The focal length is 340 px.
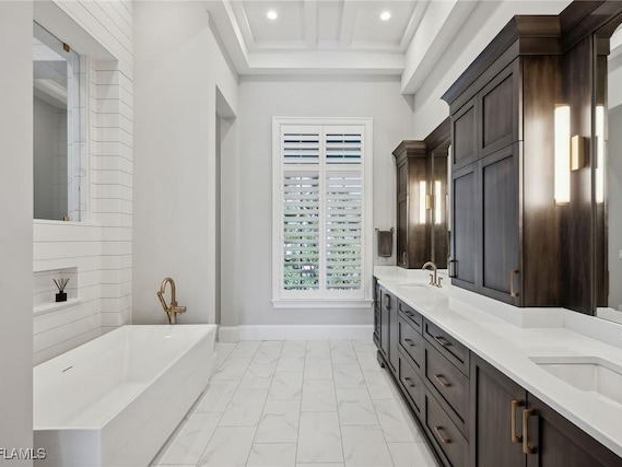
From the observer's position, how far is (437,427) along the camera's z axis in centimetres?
193

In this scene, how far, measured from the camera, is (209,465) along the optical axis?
2.02 meters

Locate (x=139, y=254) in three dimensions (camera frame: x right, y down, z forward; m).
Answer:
(-1.56, 0.19, 3.17)

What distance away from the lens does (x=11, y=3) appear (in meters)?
0.90

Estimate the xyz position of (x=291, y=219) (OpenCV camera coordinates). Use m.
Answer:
(-0.25, -0.18, 4.41)

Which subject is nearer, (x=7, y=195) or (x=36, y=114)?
(x=7, y=195)

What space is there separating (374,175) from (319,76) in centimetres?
147

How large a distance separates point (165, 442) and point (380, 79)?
4457 millimetres

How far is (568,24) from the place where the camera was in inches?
65.1

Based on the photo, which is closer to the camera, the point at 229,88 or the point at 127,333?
the point at 127,333

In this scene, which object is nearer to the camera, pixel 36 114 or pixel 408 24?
pixel 36 114

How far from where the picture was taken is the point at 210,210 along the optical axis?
3223 mm

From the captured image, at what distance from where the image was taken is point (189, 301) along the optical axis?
3139mm

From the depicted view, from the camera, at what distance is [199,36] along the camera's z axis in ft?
10.4

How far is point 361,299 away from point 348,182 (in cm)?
153

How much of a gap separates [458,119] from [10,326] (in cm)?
261

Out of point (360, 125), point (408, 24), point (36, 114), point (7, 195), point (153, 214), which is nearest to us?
point (7, 195)

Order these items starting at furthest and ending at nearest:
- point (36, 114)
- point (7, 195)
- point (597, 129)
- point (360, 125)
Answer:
point (360, 125)
point (36, 114)
point (597, 129)
point (7, 195)

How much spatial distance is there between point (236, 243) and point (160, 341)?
1.81m

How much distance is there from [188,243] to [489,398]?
8.61 ft

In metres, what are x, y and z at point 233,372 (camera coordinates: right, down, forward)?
(-0.77, 1.37, 3.41)

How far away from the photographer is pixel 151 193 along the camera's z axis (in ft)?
10.4

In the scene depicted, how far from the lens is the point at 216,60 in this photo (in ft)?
11.4
